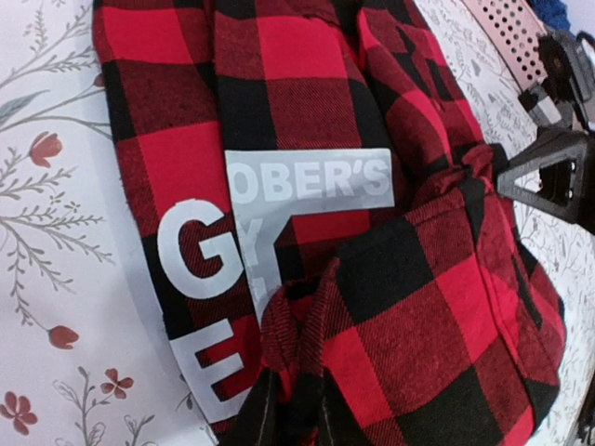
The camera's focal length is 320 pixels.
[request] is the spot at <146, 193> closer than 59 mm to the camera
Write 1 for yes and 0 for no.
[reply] 0
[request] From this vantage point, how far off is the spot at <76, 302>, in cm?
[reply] Approximately 9.5 cm.
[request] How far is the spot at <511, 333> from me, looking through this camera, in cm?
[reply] Approximately 11.3 cm.
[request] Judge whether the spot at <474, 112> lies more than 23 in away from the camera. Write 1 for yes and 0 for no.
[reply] 0
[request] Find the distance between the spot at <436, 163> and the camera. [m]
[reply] Approximately 0.136 m.
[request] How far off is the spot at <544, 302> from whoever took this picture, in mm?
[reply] Approximately 161 mm.
